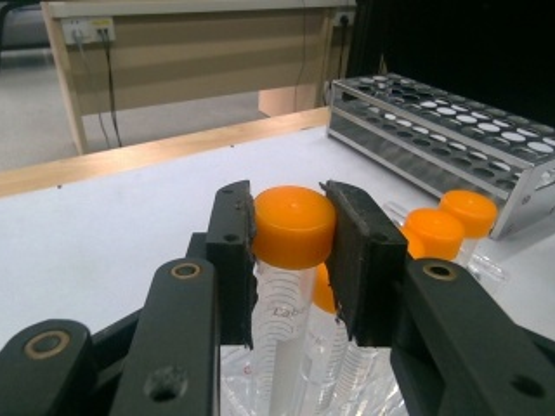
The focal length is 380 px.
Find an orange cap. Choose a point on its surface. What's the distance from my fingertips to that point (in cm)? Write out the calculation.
Where the fingertips would meet: at (283, 214), depth ≈ 11.2 cm
Orange cap: at (465, 203), depth ≈ 15.0 cm
Ahead = object depth − fingertip depth = 15.0 − 11.2 = 3.8 cm
Right of the fingertips ≈ 7.7 cm
Down from the fingertips ≈ -0.4 cm
Total distance = √(ahead² + right² + down²) = √(3.8² + 7.7² + (-0.4)²) = 8.6 cm
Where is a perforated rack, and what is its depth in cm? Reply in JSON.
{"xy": [450, 143], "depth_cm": 35.1}
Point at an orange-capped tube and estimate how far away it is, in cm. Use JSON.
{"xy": [437, 229], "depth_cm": 13.6}
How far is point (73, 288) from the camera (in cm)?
26.9
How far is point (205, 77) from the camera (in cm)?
162.1
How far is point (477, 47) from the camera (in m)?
1.143
